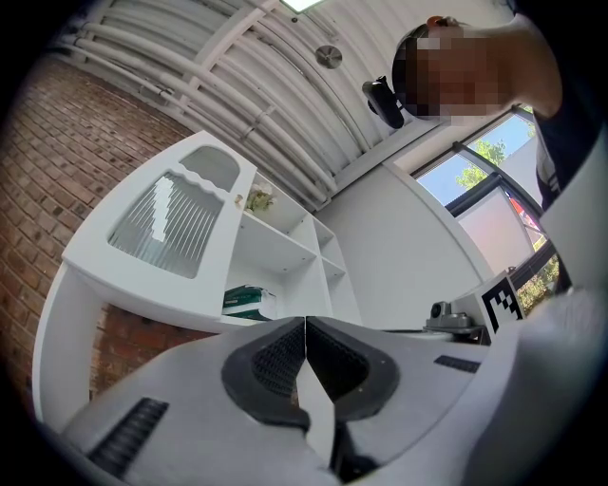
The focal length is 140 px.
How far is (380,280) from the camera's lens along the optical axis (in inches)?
41.41

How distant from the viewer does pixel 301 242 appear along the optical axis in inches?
32.91

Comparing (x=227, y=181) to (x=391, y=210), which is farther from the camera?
(x=391, y=210)

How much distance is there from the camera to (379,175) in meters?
1.481

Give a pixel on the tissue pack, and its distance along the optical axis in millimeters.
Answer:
[248,302], 304 millimeters

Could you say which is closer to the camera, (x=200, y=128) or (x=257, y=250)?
(x=257, y=250)

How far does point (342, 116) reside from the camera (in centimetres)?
125.8

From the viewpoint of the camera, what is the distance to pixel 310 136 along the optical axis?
1.404 meters

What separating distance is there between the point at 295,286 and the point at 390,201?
4.013ft

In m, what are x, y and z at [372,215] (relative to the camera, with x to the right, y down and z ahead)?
(0.684, -0.266, 1.351)

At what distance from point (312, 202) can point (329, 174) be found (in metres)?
0.494

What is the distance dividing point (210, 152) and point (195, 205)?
0.307 m

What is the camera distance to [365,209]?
56.94 inches

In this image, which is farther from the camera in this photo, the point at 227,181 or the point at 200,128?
the point at 200,128

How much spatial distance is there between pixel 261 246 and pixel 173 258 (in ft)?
1.214

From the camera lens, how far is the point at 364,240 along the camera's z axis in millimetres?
1309

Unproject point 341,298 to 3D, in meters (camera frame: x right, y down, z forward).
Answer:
(0.227, 0.349, 0.839)

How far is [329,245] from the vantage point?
42.95 inches
